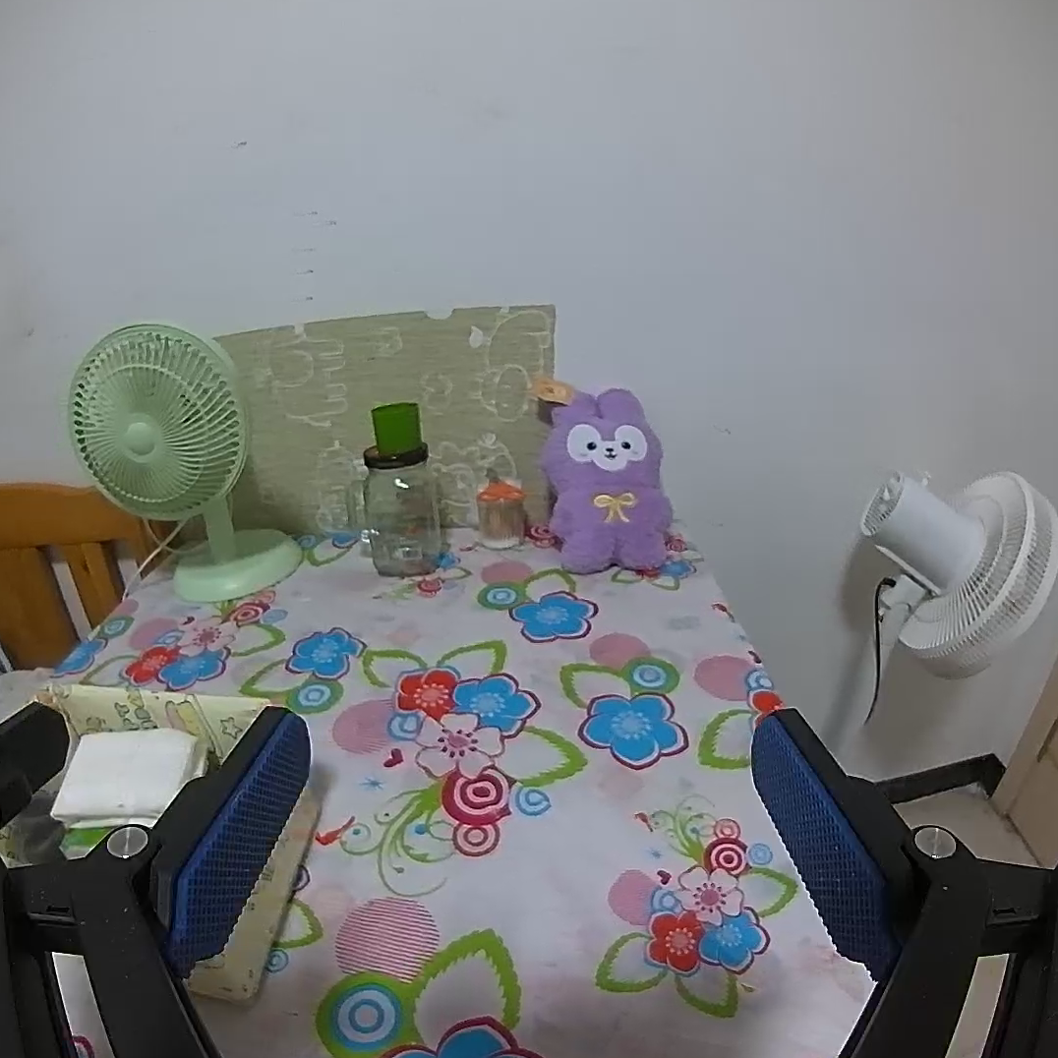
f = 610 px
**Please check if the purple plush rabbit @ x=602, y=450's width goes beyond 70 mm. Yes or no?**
Yes

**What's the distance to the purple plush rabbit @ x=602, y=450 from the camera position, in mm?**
662 mm

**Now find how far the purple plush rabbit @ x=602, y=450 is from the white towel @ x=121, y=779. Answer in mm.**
557 mm

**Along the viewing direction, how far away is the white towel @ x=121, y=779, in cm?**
25.5 cm

